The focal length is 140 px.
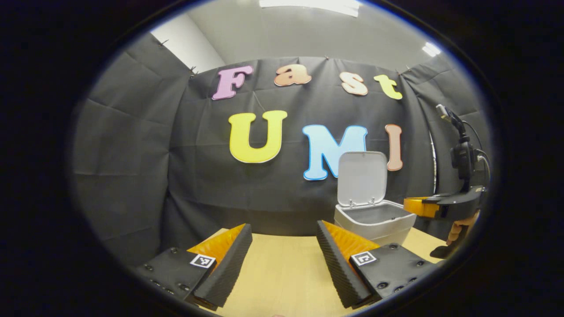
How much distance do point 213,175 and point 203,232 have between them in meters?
0.506

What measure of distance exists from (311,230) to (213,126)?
3.192 feet

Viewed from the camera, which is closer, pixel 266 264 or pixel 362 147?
pixel 266 264

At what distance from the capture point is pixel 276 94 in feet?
2.718

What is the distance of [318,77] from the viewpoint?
31.83 inches

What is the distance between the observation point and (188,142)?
0.837 meters

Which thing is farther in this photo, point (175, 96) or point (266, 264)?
point (175, 96)

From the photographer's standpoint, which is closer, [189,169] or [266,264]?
[266,264]

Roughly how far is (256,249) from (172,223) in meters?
0.799

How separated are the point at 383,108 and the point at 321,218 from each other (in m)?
0.979

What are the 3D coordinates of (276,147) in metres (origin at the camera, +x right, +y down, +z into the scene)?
(-0.023, -0.096, 0.786)

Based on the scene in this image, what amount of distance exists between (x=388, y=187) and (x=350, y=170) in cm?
56.0

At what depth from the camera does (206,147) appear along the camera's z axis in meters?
0.820

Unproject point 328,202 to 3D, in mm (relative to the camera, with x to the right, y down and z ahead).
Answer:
(273, 256, 743)

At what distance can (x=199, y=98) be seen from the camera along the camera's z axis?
882 millimetres

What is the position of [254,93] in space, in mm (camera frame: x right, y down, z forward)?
(-176, -541, 846)

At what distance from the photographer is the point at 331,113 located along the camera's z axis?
782 mm

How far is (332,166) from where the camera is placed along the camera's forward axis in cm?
74.3

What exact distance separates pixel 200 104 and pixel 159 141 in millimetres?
448

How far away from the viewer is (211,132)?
32.70 inches

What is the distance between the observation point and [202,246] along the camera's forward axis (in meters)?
0.080
